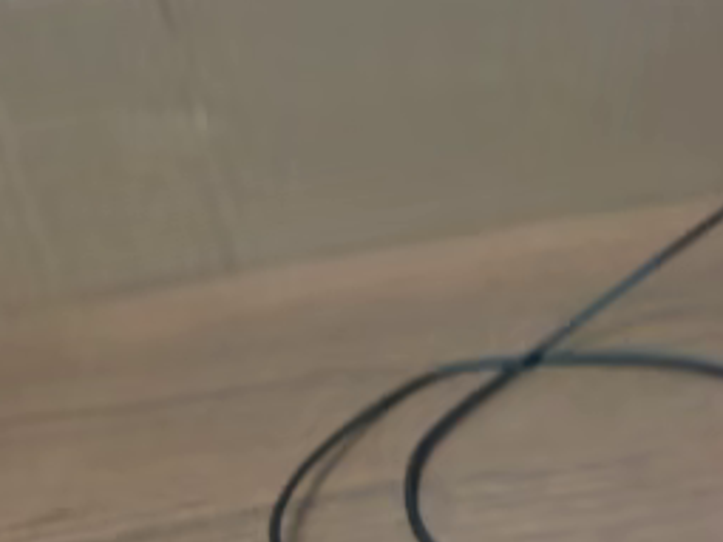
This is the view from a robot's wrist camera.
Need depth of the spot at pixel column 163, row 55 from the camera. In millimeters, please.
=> 602
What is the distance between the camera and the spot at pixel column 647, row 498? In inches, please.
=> 14.6
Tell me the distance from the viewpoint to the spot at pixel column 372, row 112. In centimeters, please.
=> 60.5
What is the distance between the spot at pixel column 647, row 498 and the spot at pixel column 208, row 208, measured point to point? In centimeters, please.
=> 37.7
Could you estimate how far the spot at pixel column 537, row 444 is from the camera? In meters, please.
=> 0.414
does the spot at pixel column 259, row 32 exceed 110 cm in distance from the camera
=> nope
